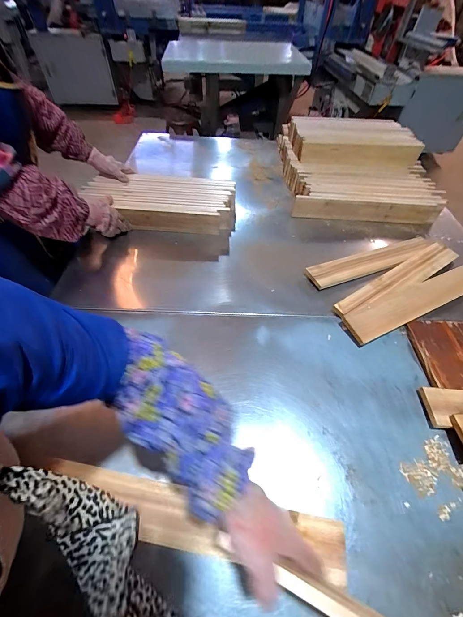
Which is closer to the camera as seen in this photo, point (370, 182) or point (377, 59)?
point (370, 182)

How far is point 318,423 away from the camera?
1.751 feet

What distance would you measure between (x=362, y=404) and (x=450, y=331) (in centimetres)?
32.7

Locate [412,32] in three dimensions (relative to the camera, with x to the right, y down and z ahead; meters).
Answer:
(1.116, -1.703, 1.629)

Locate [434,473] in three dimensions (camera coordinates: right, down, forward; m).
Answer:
(0.373, 0.302, 0.486)

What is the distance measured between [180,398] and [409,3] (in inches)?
97.58

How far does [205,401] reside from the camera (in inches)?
13.99

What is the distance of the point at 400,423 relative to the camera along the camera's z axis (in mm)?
537

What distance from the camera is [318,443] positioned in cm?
51.4

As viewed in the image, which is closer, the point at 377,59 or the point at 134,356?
the point at 134,356

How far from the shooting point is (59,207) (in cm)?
63.0

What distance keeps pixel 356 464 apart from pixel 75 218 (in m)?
0.83

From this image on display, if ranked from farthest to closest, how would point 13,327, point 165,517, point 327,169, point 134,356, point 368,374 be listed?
1. point 327,169
2. point 368,374
3. point 165,517
4. point 134,356
5. point 13,327

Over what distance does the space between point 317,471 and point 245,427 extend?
5.92 inches

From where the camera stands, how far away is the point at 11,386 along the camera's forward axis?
18.2 centimetres

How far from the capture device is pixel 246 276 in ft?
2.55

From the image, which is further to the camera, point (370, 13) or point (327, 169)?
point (370, 13)

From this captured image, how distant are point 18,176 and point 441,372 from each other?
1.01 metres

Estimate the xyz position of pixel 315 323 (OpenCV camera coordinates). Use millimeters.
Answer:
(215, 39, 673)

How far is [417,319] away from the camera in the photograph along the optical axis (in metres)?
0.68

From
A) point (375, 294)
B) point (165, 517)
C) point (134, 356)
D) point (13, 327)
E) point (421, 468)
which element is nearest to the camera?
point (13, 327)

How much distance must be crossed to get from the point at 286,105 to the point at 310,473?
5.949ft

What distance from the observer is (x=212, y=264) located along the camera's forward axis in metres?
0.80
